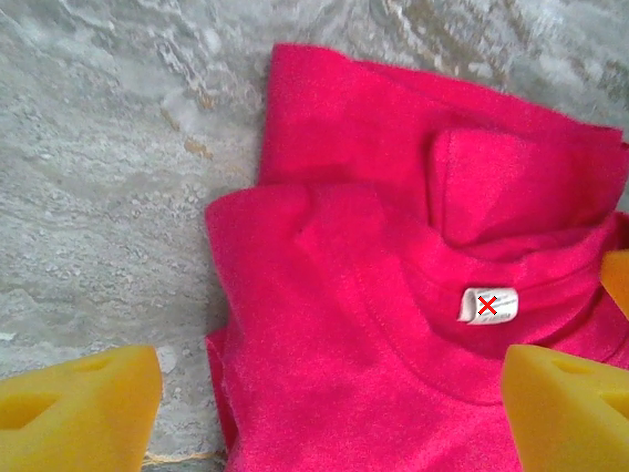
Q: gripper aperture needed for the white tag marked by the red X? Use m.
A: 0.017 m
